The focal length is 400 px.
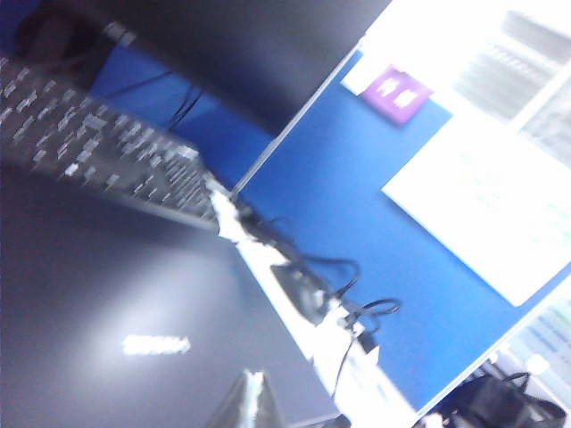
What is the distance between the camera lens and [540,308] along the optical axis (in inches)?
24.76

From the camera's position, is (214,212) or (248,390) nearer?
(248,390)

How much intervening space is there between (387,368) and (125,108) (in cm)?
62.0

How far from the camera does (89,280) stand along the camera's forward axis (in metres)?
0.286

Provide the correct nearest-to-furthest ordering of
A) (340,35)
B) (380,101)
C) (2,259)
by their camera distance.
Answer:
(2,259) < (340,35) < (380,101)

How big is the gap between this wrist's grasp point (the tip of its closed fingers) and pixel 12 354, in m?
0.178

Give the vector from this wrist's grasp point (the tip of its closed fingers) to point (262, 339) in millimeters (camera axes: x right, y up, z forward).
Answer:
(-20, -82, 295)

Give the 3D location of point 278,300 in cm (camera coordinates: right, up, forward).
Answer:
(-1.8, -11.1, 52.1)

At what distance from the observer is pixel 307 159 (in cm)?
88.6

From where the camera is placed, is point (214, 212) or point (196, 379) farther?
point (214, 212)

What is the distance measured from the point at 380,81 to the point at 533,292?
0.481 metres

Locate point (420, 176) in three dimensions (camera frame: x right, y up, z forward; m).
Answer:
(0.237, 0.073, 0.754)

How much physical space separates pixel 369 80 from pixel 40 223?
70.6 cm

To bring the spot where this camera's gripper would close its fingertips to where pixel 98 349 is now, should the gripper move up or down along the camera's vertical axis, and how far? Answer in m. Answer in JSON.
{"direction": "down", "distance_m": 0.044}

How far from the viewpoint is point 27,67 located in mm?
380

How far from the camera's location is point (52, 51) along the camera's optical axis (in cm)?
42.4

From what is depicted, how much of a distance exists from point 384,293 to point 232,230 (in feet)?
1.058

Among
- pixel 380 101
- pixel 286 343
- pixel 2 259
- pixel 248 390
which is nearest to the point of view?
pixel 248 390

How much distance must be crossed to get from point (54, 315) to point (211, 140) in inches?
23.38

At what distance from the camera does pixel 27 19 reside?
41.9 cm

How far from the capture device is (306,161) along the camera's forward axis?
0.886 meters

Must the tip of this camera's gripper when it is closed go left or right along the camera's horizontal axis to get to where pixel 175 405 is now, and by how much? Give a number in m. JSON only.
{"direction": "left", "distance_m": 0.065}

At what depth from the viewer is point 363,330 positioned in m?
0.691

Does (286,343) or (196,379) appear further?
(286,343)

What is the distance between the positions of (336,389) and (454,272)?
0.324 m

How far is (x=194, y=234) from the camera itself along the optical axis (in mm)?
457

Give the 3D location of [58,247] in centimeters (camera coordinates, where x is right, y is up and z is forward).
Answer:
(-16.7, -2.3, 28.9)
